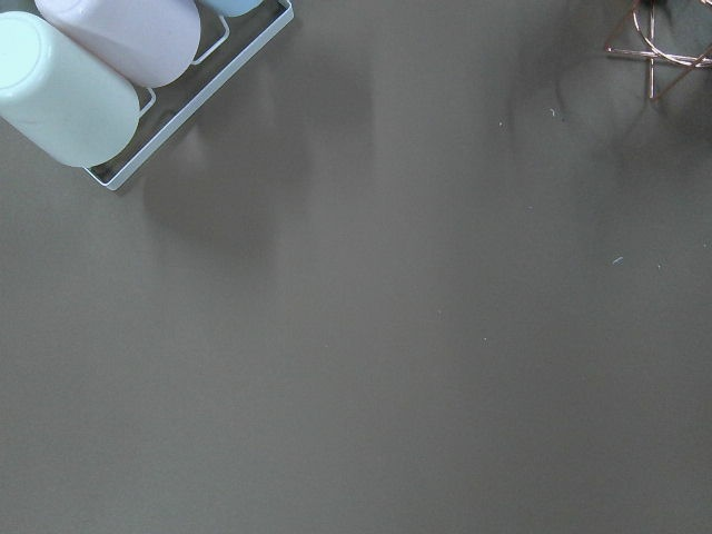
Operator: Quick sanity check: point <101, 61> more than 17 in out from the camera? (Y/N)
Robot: N.
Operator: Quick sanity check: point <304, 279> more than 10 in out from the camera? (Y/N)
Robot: Y.
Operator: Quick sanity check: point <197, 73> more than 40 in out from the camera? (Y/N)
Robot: N.
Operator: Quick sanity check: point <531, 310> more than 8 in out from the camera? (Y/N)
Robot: Y.
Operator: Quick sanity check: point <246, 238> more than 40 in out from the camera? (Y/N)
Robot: N.
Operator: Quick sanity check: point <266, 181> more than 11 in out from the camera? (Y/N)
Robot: Y.
